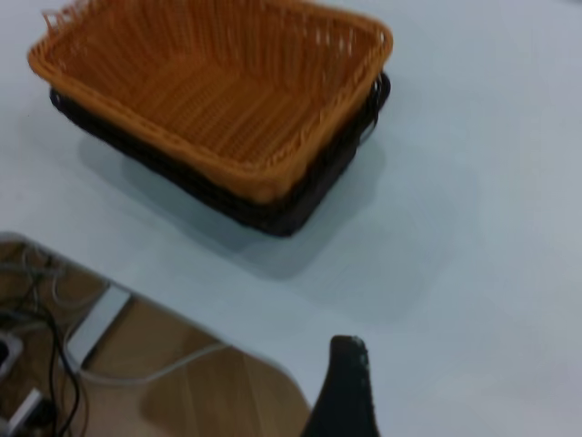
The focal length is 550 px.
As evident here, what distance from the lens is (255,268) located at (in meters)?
0.476

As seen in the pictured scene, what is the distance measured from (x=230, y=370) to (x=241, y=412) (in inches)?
3.64

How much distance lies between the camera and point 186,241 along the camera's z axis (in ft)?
1.626

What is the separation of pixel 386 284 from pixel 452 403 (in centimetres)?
10.3

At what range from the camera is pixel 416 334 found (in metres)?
0.435

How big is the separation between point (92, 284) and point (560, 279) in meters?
1.159

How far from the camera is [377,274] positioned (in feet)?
1.517

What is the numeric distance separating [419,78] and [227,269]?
0.277 meters

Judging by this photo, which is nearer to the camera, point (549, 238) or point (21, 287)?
point (549, 238)

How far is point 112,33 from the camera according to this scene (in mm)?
542

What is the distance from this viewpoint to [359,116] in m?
0.439

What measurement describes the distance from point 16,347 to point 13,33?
85.8cm

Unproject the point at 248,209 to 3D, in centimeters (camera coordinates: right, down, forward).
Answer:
(-2.8, -1.0, 41.0)

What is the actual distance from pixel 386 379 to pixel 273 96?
0.297 m

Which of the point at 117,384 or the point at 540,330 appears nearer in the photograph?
the point at 540,330

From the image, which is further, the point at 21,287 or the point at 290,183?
the point at 21,287

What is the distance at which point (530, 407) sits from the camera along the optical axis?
40.2 cm

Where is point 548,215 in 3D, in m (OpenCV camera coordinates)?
(0.224, -0.007, 0.477)

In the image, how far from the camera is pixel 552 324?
0.430 metres

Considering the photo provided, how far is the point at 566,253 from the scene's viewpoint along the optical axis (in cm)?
45.9

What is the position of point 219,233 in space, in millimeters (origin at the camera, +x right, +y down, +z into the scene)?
(-60, 9, 497)
